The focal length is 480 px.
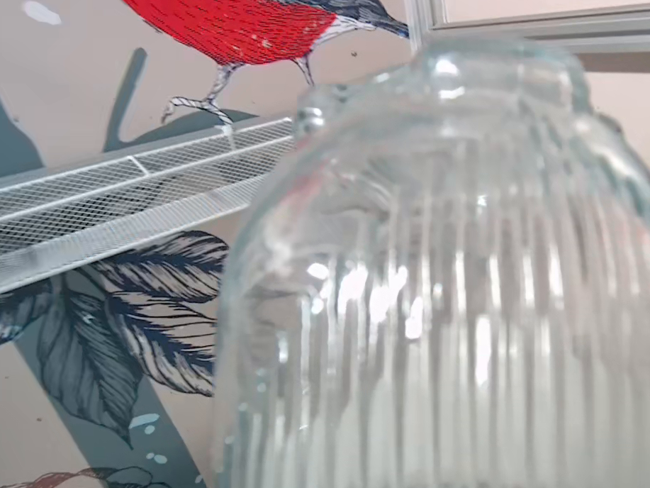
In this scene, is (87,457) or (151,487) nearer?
(87,457)

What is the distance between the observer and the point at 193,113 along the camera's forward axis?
58.0cm

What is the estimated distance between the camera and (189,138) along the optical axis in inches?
21.88

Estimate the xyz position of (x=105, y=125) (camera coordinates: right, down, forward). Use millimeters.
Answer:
(-200, -105, 550)

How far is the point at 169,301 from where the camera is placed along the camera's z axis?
2.002 feet

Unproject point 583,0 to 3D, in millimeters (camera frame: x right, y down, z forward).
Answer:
(273, -244, 469)

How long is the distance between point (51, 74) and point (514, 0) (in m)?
0.475

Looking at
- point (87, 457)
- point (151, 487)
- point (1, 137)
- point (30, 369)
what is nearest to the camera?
point (1, 137)

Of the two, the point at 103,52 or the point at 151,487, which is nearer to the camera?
the point at 103,52

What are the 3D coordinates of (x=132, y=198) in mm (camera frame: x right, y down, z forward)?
(-165, -36, 507)

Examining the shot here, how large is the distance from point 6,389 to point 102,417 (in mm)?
89

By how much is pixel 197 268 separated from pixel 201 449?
8.83 inches

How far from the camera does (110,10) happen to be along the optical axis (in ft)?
1.746

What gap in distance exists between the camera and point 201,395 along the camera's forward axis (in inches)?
25.57

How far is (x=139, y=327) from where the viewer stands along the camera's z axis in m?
0.602

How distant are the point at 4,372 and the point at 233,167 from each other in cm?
28.3

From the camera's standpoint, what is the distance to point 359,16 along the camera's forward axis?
63.7 cm

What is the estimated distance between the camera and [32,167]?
533 mm

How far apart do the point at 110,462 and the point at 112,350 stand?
0.127m

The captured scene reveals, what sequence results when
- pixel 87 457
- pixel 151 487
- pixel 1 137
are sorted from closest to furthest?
pixel 1 137
pixel 87 457
pixel 151 487

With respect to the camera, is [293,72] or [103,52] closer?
[103,52]

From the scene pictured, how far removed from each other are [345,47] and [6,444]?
542 mm

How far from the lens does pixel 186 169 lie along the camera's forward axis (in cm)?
53.1
